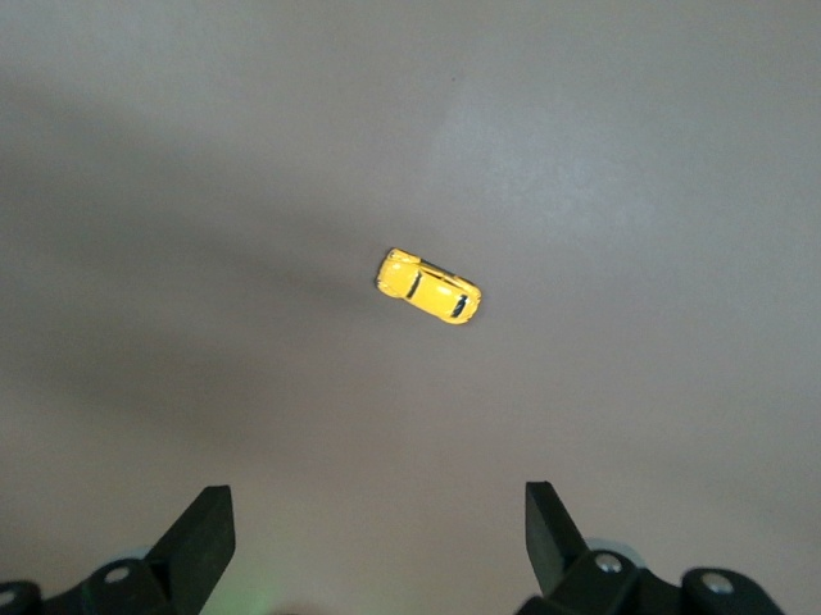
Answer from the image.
What depth would a depth sensor at the camera report for the yellow beetle car at 440,294? Answer in centimeters. Just the number. -> 48.6
how about the yellow beetle car at 440,294, up or down from the tool axis in the gripper cam? -> up
Sideways, where's the yellow beetle car at 440,294 compared to the fingertips? Answer in centimeters. Just the number. Positive means right. -> 4.0
